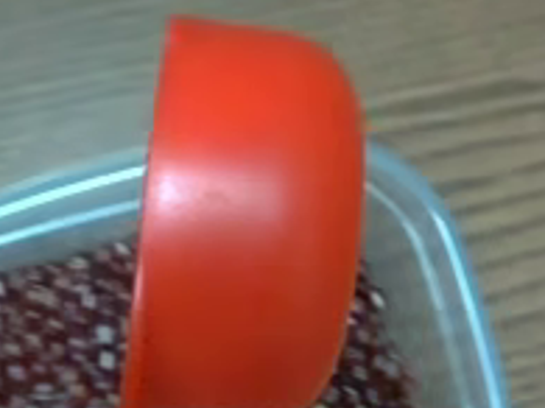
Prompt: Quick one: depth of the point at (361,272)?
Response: roughly 0.275 m

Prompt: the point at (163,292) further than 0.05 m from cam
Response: yes

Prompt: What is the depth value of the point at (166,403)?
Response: roughly 0.117 m

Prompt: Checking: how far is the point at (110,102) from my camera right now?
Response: roughly 0.311 m

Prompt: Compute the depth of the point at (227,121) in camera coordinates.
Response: roughly 0.116 m

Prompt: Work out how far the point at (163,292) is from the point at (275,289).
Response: roughly 0.014 m

